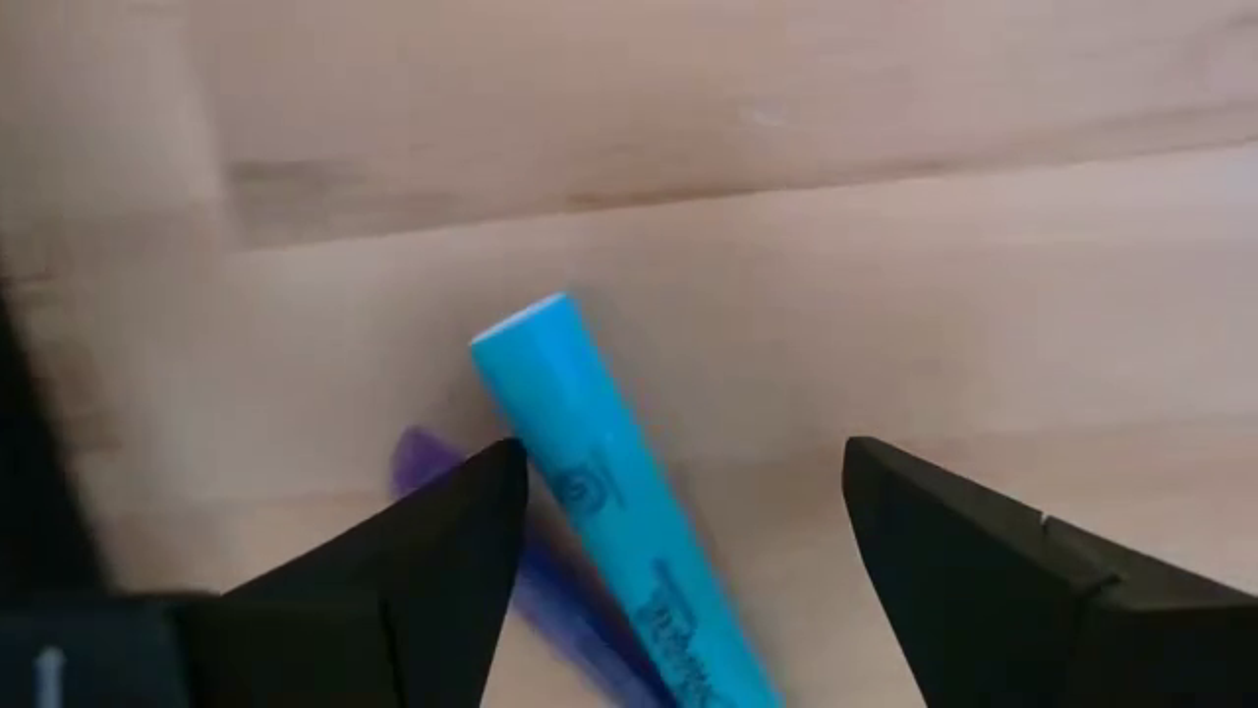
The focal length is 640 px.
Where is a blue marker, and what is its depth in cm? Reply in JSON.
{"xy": [535, 353], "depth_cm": 9.7}
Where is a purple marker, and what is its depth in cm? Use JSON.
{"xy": [553, 602], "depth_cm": 12.6}
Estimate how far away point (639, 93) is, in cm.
10.5
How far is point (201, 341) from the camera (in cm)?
12.0
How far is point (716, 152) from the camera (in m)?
0.11
